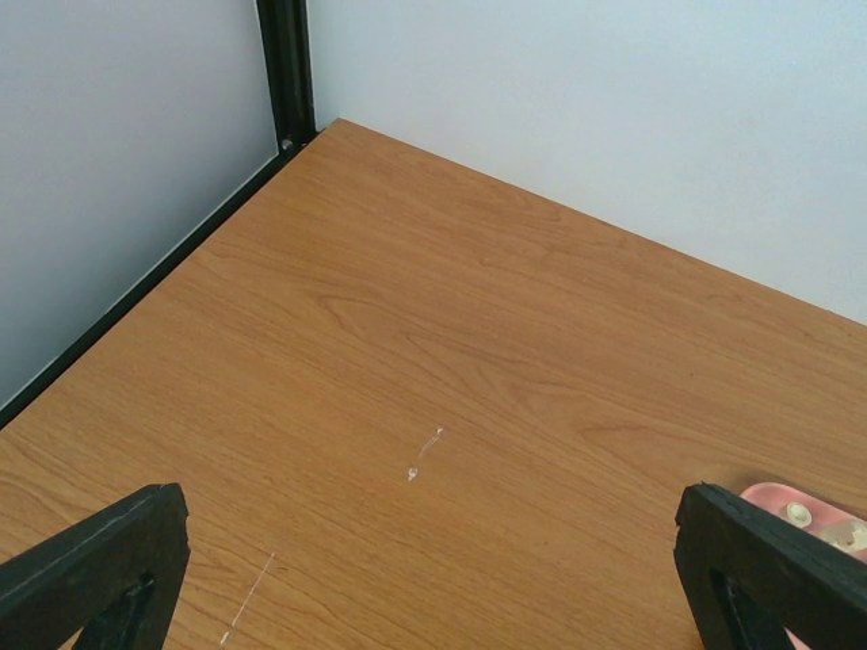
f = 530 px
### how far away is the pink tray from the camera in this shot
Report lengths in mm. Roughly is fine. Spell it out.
three hundred twenty-four millimetres

